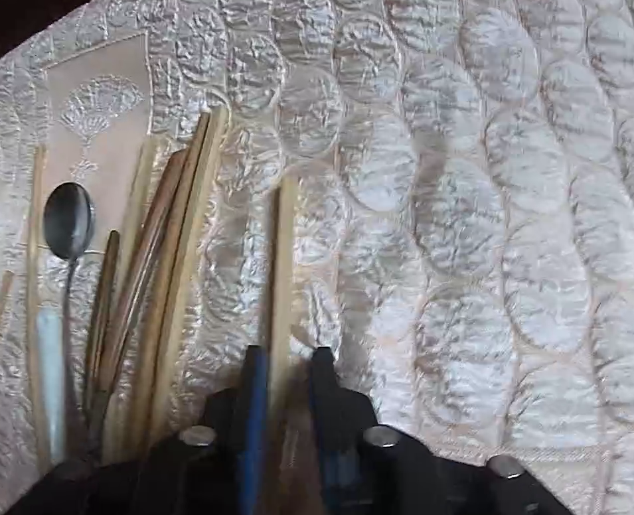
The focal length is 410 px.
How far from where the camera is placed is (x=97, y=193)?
0.643ft

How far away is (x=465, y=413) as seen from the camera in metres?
0.109

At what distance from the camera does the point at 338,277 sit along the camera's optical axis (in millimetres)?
141

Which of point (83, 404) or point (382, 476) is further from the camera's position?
point (83, 404)

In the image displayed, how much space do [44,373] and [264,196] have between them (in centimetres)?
14.0

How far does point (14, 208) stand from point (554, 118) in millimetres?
314

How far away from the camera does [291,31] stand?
0.555 ft

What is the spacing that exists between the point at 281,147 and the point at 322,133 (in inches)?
0.74

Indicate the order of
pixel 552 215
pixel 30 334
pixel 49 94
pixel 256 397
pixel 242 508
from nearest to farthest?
pixel 242 508 → pixel 256 397 → pixel 552 215 → pixel 30 334 → pixel 49 94

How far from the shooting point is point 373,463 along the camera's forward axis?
0.253 feet

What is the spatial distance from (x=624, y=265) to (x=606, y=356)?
0.033m

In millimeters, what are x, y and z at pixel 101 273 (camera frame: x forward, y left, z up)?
(174, 101, -8)

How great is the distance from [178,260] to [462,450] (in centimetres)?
12.6

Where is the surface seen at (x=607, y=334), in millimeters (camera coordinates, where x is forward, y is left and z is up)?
(104, -93, -25)

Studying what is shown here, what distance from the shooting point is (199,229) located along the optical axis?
166 millimetres

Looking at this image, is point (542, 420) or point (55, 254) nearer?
point (542, 420)

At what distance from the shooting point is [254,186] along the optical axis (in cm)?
16.6

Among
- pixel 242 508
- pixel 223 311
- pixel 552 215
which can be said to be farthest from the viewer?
pixel 223 311

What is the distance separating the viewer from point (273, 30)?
6.77 inches

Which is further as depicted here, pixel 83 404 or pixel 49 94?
pixel 49 94

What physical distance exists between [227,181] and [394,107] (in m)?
0.077

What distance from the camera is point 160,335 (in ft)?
0.486

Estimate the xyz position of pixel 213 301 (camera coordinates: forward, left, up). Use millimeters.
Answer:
(151, 39, -17)
